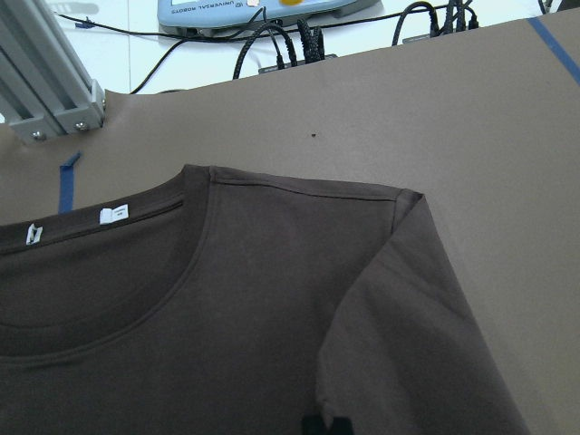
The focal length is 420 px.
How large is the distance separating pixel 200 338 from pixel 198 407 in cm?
3.7

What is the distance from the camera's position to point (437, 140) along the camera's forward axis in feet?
1.008

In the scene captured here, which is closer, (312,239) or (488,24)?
(312,239)

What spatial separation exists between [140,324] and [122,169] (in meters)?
0.124

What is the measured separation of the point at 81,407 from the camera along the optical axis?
228mm

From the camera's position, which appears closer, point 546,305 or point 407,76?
point 546,305

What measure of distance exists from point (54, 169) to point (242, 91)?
157mm

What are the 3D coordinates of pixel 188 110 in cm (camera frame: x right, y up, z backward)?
(-8.4, 8.6, -34.1)

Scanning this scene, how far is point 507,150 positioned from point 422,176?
0.065 m

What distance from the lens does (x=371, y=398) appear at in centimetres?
21.2

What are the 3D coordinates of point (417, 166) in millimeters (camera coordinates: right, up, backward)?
(89, 35, -296)

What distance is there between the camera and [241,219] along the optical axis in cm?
28.3

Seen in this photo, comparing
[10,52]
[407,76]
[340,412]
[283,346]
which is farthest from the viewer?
[407,76]

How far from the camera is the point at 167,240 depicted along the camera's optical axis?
279 mm

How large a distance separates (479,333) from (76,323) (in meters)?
0.235

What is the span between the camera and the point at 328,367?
22.0 centimetres

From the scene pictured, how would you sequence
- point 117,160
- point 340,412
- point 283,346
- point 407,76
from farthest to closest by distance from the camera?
point 407,76, point 117,160, point 283,346, point 340,412

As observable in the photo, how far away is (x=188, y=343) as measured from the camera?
0.796 ft

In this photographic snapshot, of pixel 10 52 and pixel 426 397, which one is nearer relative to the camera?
pixel 426 397

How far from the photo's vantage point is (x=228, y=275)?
263 mm

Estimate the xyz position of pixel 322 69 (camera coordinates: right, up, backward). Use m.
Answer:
(0.026, 0.125, -0.355)

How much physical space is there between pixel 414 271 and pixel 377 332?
0.153 ft

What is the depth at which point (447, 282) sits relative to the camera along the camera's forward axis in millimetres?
250
